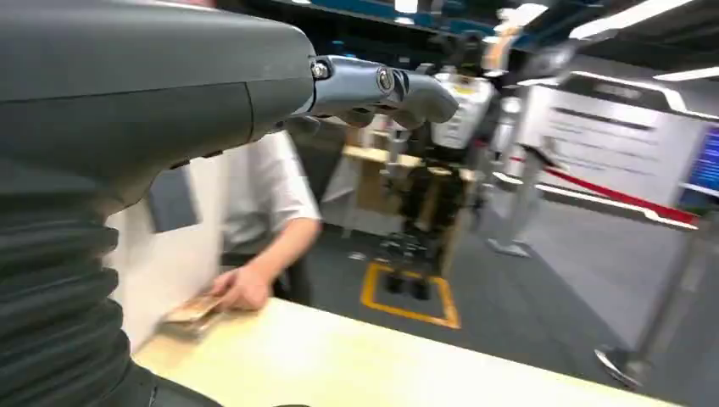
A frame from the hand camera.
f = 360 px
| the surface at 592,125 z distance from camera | 13.1 feet. |
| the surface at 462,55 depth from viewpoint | 5.4 feet. |
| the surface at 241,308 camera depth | 1.8 feet. |
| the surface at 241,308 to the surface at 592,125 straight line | 14.8 feet. |
